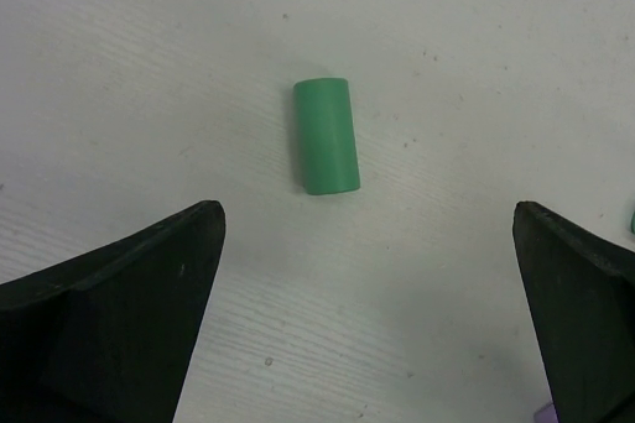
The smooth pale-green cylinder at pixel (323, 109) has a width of three centimetres.
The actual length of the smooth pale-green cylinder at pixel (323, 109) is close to six centimetres.
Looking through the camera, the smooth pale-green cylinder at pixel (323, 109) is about twenty-five centimetres away.
